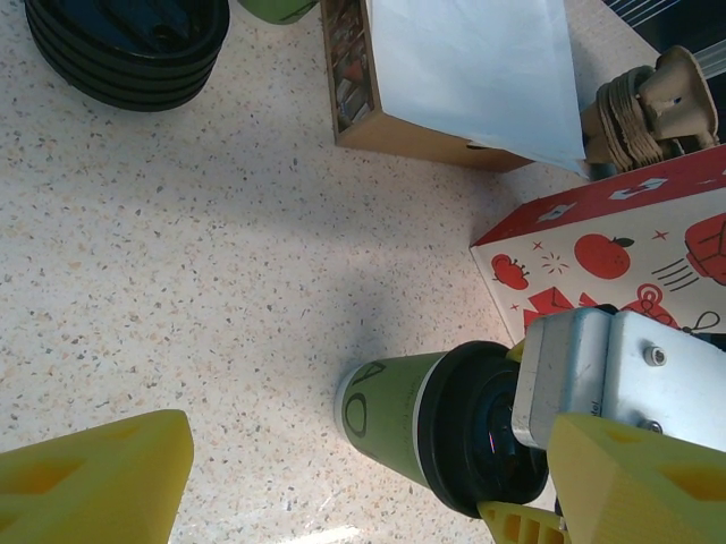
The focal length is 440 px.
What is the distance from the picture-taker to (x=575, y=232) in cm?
33.2

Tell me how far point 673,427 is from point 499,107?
332 mm

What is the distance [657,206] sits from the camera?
0.285 meters

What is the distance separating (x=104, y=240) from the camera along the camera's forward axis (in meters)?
0.236

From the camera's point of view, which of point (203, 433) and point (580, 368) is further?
point (203, 433)

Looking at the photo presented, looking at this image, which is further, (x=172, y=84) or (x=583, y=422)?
(x=172, y=84)

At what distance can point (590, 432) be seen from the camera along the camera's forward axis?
78 millimetres

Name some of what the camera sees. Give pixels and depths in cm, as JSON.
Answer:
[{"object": "red-patterned box", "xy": [635, 262], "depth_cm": 31.0}, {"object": "green paper cup", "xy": [391, 417], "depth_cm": 23.3}]

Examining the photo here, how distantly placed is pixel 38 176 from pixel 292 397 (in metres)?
0.187

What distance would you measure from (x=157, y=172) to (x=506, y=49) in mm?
331

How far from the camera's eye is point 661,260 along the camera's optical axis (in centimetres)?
29.7

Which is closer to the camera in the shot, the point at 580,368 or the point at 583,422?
the point at 583,422

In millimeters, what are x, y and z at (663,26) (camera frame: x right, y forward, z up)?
(493, 718, 402)

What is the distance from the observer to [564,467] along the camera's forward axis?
3.39 inches

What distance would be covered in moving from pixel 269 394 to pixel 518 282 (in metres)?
0.236

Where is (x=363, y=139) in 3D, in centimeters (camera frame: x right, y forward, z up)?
(0.0, 32.8, 9.8)

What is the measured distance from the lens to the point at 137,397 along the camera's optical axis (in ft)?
0.768

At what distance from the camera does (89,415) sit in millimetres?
220
